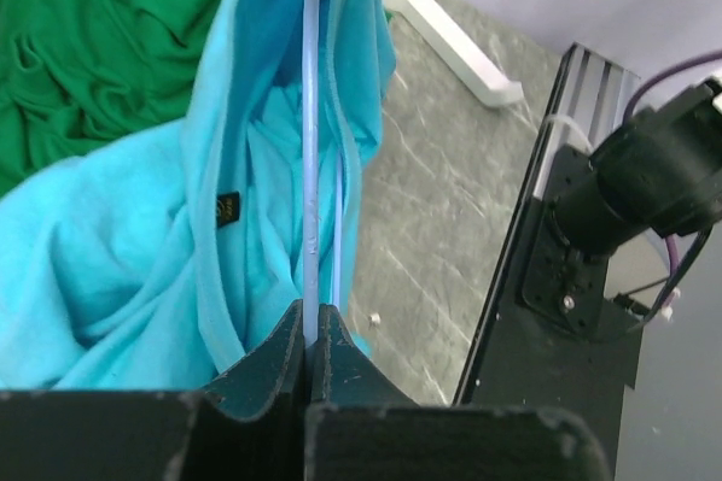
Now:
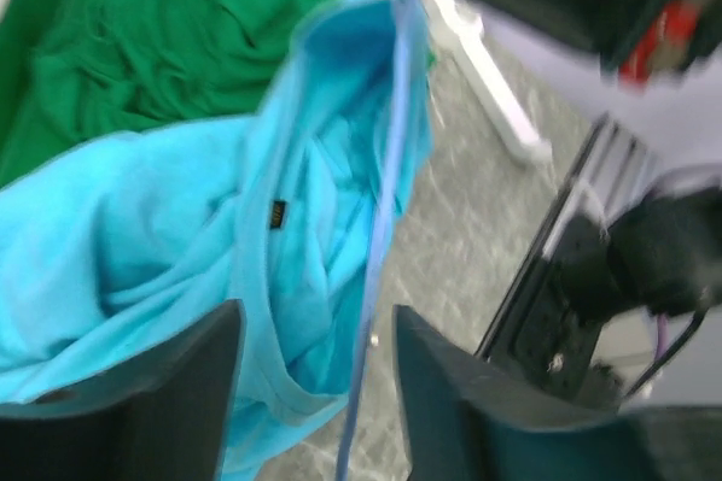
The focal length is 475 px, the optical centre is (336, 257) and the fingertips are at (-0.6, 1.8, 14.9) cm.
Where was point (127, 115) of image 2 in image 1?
[73, 141]
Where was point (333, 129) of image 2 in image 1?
[269, 102]
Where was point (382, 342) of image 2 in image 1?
[384, 319]
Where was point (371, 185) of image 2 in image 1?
[330, 150]
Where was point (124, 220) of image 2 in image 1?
[84, 247]
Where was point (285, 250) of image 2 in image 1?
[249, 242]
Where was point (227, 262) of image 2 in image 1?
[191, 269]
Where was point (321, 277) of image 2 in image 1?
[283, 263]
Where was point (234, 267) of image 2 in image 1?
[197, 273]
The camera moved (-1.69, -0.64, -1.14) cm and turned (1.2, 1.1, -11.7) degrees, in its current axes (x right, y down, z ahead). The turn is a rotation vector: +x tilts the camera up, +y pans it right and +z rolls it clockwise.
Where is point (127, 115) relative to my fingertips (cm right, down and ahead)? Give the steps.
Match in image 1: (73, 141)
Lens distortion: small
Without the rotation = (73, 141) rotated by (-1.2, -1.1, 11.7) degrees = (91, 98)
Shift in x = 91 - 127 = -36 px
Pixels from centre = 91 - 336 = -245 px
Depth = (focal length * move right - pixels from centre * move ahead) / shift = (475 * (-1.69) - (-245) * (-1.14)) / (-36) = (-802.75 - 279.3) / (-36) = -1082.05 / (-36) = 30.1 cm
Right of the camera ~ -13.4 cm
Down from the camera ~ -9.1 cm
Offset = (right, down, depth) - fingertips = (-13.4, -9.1, 30.1) - (-0.6, 1.8, 14.9) = (-12.8, -10.9, 15.2) cm
Between the fingers? no
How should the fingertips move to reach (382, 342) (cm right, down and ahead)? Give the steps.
Match in image 1: (384, 319)
Lens distortion: small
Without the rotation = (384, 319) rotated by (-1.2, -1.1, 11.7) degrees = (360, 337)
Shift in x = 360 - 382 = -22 px
Pixels from centre = 360 - 336 = 24 px
Depth = (focal length * move right - pixels from centre * move ahead) / shift = (475 * (-1.69) - 24 * (-1.14)) / (-22) = (-802.75 - (-27.36)) / (-22) = -775.39 / (-22) = 35.2 cm
Right of the camera = (x - centre x) * depth / focal length = (382 - 336) * 35.2 / 475 = 3.4 cm
Down from the camera = (y - centre y) * depth / focal length = (342 - 257) * 35.2 / 475 = 6.3 cm
Offset = (right, down, depth) - fingertips = (3.4, 6.3, 35.2) - (-0.6, 1.8, 14.9) = (4.0, 4.5, 20.3) cm
Between the fingers? no
